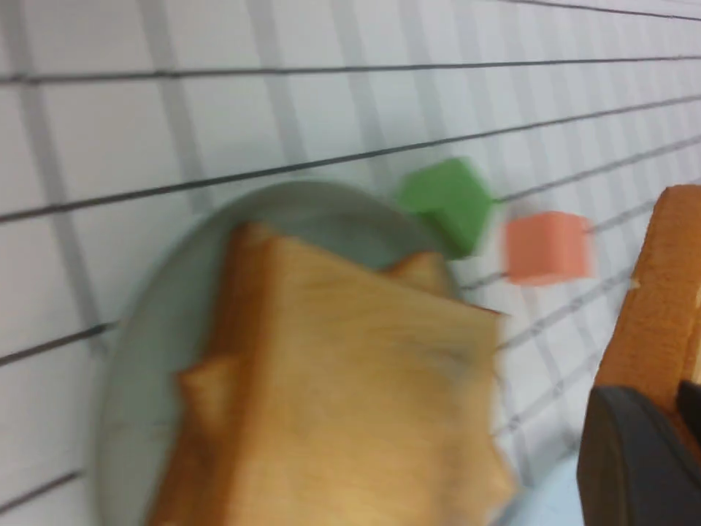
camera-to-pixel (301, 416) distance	22.2 cm
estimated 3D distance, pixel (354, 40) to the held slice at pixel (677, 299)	27.9 cm
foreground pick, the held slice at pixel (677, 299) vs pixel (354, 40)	the held slice at pixel (677, 299)
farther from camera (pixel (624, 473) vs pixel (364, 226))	pixel (364, 226)
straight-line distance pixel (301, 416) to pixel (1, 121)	14.2 cm
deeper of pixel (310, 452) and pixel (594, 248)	pixel (594, 248)
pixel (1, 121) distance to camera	23.3 cm
